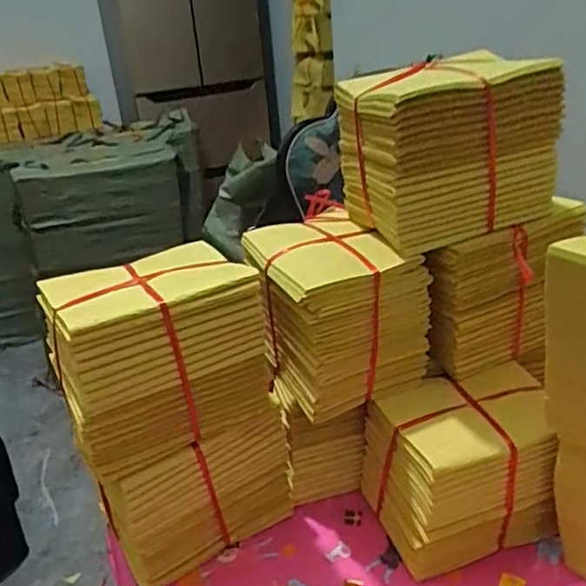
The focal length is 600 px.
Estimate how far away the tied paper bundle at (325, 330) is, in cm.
58.5
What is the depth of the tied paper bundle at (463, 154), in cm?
53.5
